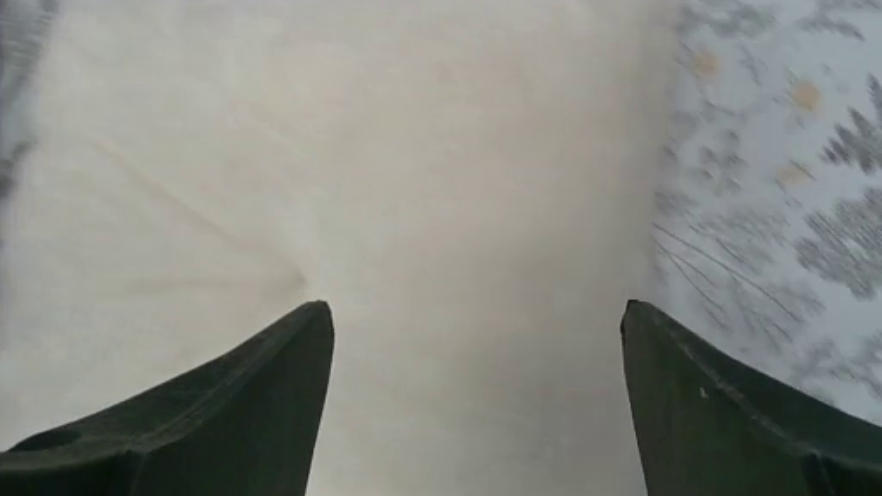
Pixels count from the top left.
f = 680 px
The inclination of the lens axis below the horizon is 75°.
